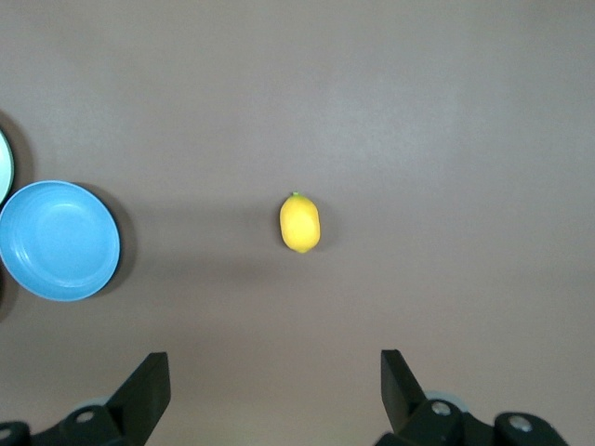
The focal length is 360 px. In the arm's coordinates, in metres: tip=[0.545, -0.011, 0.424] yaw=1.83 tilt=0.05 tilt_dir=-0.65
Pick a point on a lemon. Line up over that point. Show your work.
Lemon: at (298, 217)
Spot straight below the gripper: (300, 228)
Offset right in the image ≈ -0.002 m
Offset up in the image ≈ 0.015 m
Image right, in the arm's axes = (cos(yaw), sin(yaw)) = (cos(1.83), sin(1.83)) = (-0.256, 0.967)
Image up, in the arm's axes = (-sin(yaw), cos(yaw)) = (-0.967, -0.256)
Move = offset right · image right + offset up · image up = -0.002 · (-0.256, 0.967) + 0.015 · (-0.967, -0.256) = (-0.014, -0.006) m
New position = tip + move = (0.545, -0.011) + (-0.014, -0.006) = (0.531, -0.017) m
Length of the move = √((-0.014)² + (-0.006)²) = 0.015 m
Lined up before the move (within 0.02 m)? 0.015 < 0.02, so yes
